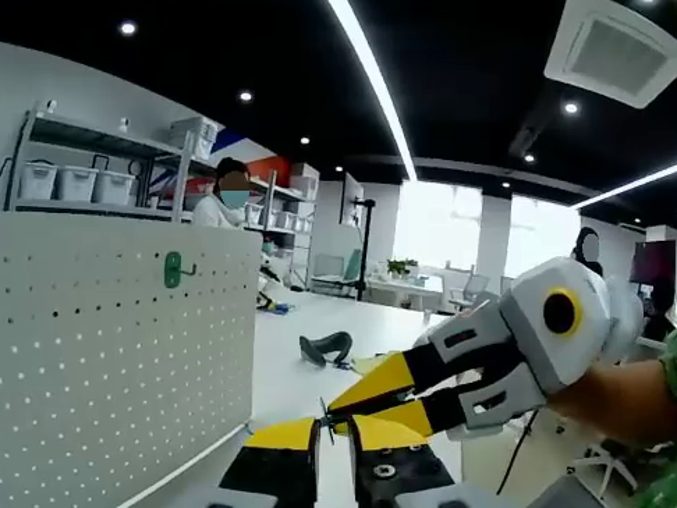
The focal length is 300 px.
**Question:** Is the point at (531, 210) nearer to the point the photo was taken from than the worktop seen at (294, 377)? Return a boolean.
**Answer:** False

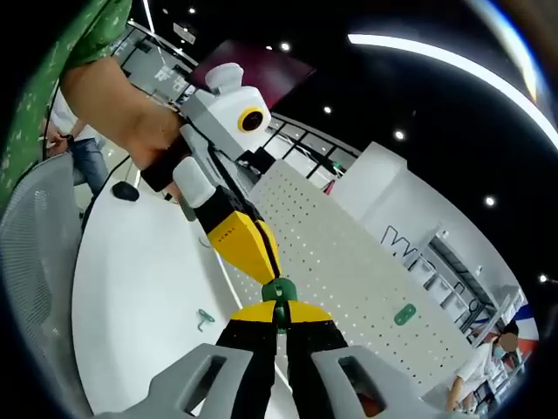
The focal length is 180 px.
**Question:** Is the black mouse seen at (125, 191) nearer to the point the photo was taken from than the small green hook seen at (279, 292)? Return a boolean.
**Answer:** False

